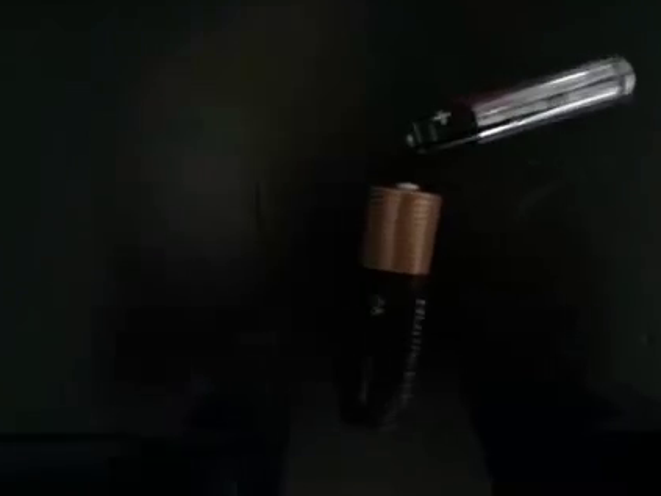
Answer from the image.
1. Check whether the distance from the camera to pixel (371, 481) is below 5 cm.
No.
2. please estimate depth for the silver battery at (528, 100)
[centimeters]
9.4 cm.
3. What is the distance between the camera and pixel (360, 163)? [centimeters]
10.4 cm.
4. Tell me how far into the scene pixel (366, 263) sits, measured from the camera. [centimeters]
10.3 cm.
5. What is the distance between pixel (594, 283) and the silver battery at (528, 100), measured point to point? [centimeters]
4.2 cm.
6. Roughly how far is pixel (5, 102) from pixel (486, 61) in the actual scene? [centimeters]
9.9 cm.
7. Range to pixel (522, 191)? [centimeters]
10.5 cm.
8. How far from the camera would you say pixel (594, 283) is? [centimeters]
10.7 cm.
